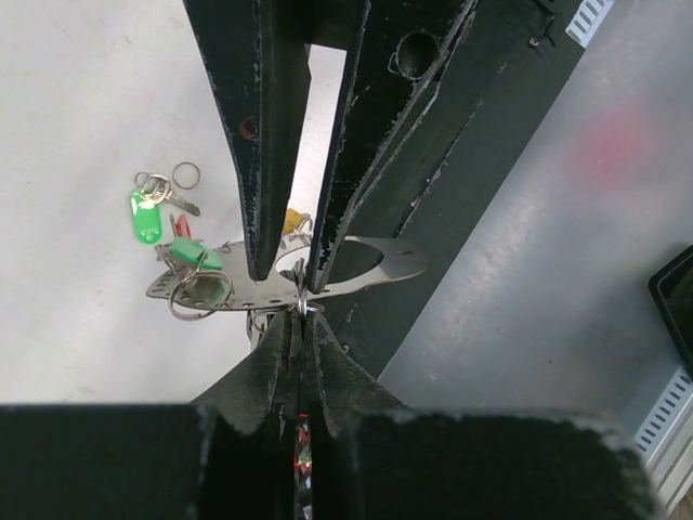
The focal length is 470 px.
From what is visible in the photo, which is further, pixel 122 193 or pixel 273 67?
pixel 122 193

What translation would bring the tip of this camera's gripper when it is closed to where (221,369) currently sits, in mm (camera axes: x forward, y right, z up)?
(282, -104, -83)

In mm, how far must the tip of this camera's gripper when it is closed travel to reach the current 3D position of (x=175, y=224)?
289

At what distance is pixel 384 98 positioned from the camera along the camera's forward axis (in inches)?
3.96

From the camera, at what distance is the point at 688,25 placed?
511 mm

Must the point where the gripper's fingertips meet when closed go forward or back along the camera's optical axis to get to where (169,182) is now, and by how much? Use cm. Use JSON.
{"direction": "forward", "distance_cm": 24.1}

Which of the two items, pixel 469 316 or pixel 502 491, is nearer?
pixel 502 491

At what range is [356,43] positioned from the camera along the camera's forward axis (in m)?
0.095

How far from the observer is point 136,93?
1.228 ft

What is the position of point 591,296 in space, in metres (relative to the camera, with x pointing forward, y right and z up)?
(0.535, 0.267, -0.040)

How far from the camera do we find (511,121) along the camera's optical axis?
47.2cm

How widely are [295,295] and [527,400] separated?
0.460m

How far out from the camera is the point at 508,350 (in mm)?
515

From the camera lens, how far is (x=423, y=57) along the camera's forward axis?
3.72 inches

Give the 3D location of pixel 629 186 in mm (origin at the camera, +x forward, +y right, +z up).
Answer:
(526, 302, 78)

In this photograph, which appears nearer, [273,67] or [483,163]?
[273,67]

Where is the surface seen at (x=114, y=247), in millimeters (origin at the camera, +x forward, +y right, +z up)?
(387, -199, 11)

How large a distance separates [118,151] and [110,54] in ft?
0.250

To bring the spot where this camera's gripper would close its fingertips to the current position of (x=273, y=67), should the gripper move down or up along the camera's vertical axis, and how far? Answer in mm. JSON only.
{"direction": "up", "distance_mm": 63}

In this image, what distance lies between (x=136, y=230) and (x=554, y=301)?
0.429 metres

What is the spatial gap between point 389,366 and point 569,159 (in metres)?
0.280

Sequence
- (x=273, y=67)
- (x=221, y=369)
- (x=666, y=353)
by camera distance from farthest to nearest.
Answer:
(x=666, y=353)
(x=221, y=369)
(x=273, y=67)

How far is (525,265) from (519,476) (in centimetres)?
50.3

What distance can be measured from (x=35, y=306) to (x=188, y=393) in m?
0.153

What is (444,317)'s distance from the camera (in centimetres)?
48.7

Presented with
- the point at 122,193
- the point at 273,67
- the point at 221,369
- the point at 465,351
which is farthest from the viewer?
the point at 465,351

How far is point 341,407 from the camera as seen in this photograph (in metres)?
0.076
